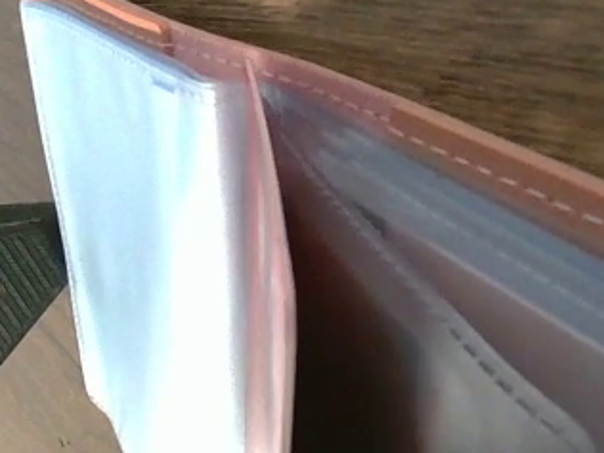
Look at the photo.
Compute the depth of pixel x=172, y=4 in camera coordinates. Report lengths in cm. 12.0 centimetres.
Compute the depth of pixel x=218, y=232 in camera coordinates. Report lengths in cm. 10.4 centimetres.
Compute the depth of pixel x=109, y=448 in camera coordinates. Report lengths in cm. 22.2 centimetres.
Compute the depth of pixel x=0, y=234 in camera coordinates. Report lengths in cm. 15.9 centimetres.
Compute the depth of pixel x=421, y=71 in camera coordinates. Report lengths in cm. 8.1 centimetres.
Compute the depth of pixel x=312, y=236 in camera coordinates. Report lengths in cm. 9.4 centimetres.
